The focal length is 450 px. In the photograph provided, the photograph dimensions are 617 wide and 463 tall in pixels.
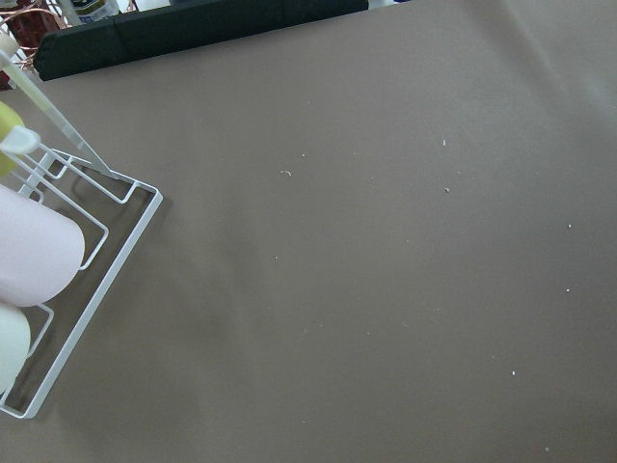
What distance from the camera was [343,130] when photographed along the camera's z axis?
473 mm

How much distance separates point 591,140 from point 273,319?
37.1 centimetres

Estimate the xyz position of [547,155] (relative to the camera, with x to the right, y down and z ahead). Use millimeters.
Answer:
(242, -80, 455)

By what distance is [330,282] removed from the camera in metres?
0.410

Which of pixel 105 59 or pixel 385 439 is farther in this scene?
pixel 105 59

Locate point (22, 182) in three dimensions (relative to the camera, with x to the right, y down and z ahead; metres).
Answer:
(-0.275, -0.049, 0.429)

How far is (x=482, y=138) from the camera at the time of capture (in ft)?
1.525

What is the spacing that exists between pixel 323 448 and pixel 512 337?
0.608ft

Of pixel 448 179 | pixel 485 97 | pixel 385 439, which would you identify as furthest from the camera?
pixel 485 97

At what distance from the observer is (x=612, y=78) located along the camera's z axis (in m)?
0.490

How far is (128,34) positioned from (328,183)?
277 mm

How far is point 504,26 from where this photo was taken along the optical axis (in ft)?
1.717

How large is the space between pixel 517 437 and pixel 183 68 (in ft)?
1.612

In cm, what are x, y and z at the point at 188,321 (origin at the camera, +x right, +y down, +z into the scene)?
(-10.7, 7.8, 39.9)

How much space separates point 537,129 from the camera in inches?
18.39

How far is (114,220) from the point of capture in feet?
1.438

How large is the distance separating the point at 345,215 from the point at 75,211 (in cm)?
26.6

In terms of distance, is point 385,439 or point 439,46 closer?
point 385,439

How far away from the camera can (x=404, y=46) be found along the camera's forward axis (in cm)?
51.5

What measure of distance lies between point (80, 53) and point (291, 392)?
1.396 ft

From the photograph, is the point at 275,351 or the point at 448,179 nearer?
the point at 275,351

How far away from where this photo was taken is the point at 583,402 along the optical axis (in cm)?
36.5

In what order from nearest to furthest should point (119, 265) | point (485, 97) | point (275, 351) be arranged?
1. point (275, 351)
2. point (119, 265)
3. point (485, 97)
